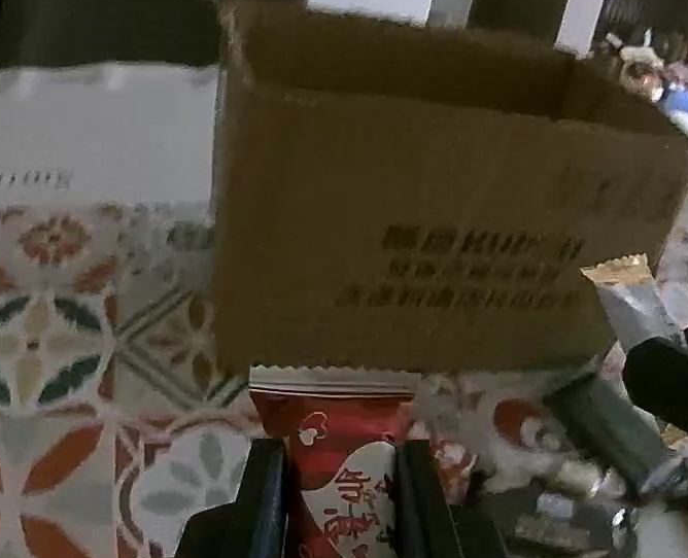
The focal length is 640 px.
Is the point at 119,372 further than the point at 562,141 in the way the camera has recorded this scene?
Yes

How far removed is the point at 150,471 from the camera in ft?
0.855

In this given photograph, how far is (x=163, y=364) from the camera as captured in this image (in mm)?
312

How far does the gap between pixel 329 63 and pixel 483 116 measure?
14.7 centimetres

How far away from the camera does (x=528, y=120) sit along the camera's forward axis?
24.5 cm

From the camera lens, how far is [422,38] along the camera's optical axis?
14.14 inches

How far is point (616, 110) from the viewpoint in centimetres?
35.1

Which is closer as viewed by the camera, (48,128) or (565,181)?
(565,181)

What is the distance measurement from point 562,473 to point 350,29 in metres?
0.266

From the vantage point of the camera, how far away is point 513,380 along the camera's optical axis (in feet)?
1.127

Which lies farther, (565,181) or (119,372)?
(119,372)

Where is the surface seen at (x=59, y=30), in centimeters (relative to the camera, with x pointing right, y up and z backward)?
(-31.7, 28.0, -61.9)

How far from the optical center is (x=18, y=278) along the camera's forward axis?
0.345 m

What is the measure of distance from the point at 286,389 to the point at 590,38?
2.773 metres

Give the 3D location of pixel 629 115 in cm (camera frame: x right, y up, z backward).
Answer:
(16.9, 9.8, -34.0)

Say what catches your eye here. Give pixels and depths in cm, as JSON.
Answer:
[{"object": "red candy packet", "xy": [343, 526], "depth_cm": 10.1}, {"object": "open cardboard box", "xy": [431, 217], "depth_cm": 26.7}]

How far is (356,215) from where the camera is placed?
26.1 centimetres

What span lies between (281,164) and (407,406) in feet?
0.459
